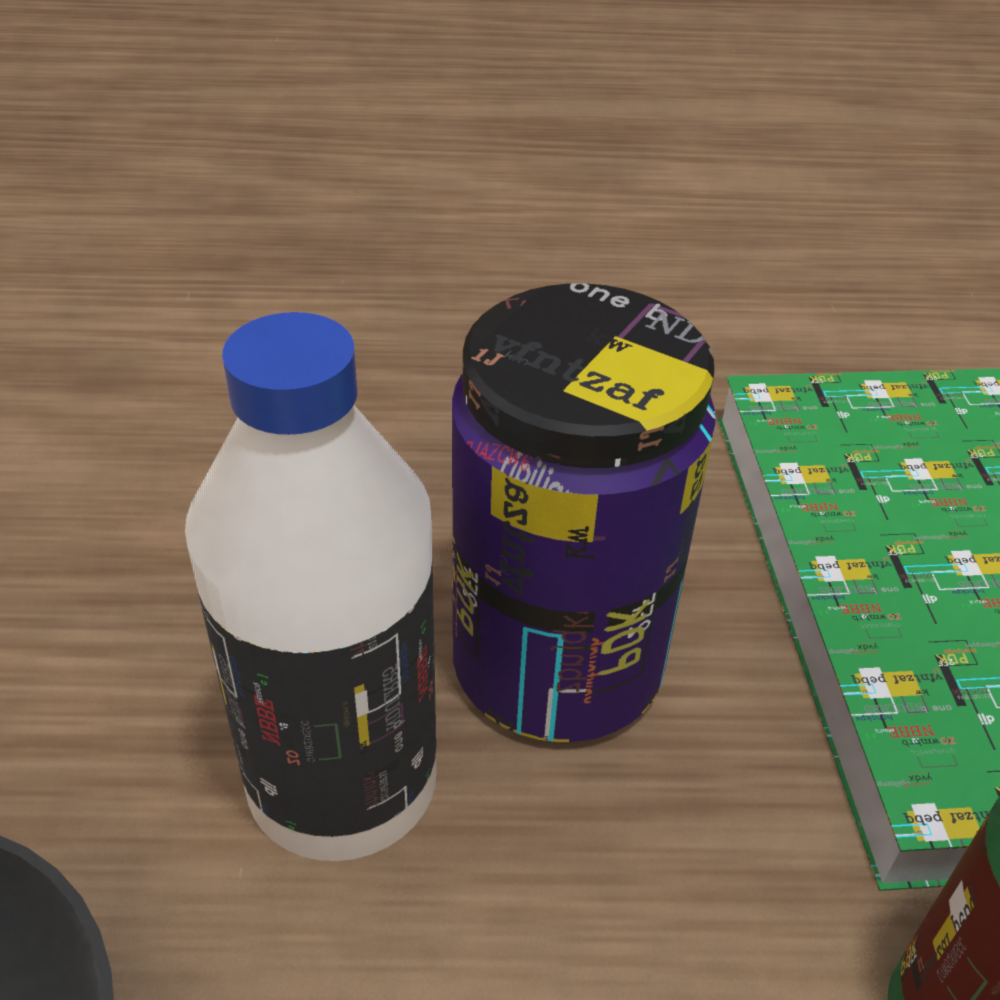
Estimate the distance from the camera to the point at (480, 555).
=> ~13.4 in.
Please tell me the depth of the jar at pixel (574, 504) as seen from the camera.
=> ~12.1 in.
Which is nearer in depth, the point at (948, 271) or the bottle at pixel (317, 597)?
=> The bottle at pixel (317, 597).
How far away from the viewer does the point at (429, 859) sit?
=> ~14.1 in.
